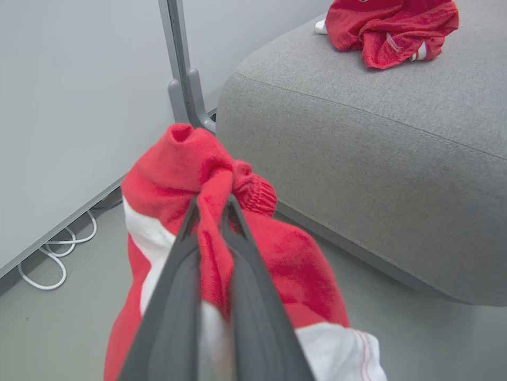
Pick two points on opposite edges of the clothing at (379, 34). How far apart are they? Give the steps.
Real size: about 16.5 cm
Endpoints: (328, 34), (448, 34)
Apparent size = 448 - 328 = 120 px
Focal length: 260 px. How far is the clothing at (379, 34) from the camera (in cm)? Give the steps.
Depth = focal length * real size / apparent size = 260 * 16.5 / 120 = 35.8 cm
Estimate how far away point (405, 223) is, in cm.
34.9
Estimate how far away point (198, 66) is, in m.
0.729
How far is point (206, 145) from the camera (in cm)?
10.3
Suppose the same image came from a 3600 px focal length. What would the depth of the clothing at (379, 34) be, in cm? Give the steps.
Depth = focal length * real size / apparent size = 3600 * 16.5 / 120 = 495.0 cm
